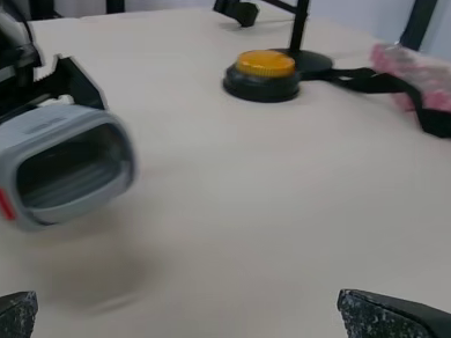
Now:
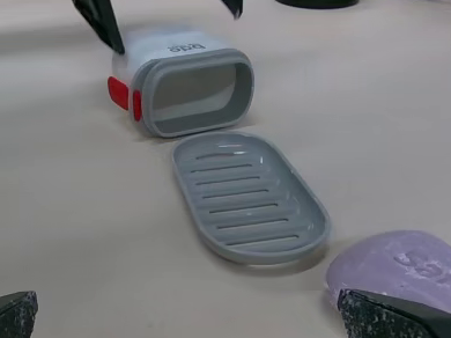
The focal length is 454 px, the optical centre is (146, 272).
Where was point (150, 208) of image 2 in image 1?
hidden
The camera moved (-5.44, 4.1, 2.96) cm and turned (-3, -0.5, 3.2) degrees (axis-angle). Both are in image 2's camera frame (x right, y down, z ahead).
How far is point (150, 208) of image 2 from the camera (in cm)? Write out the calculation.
Same point in image 1: hidden, so can't triangulate
Depth: about 21.1 cm
